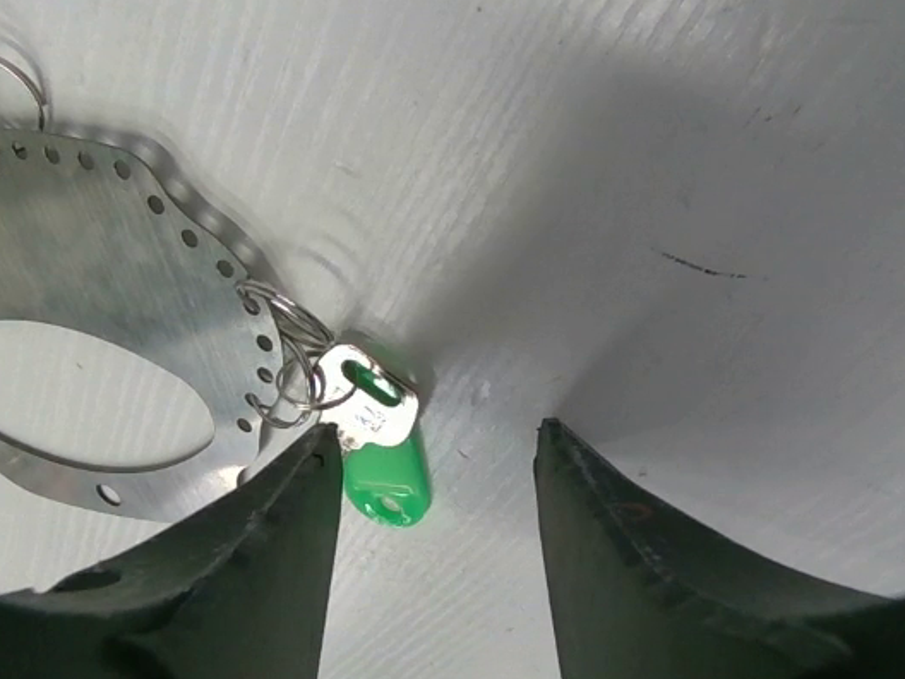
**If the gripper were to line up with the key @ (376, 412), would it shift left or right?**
Left.

